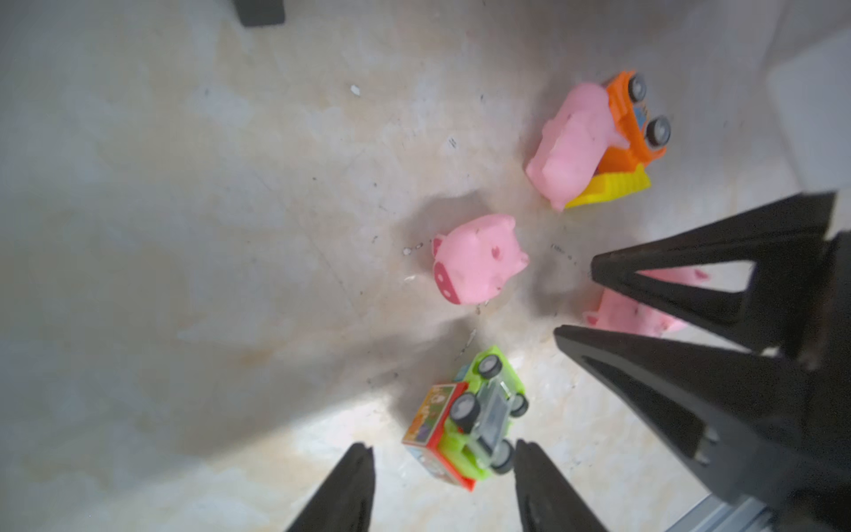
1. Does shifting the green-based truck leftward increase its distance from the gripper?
No.
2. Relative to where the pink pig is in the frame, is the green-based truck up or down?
Down.
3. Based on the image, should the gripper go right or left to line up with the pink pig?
Right.
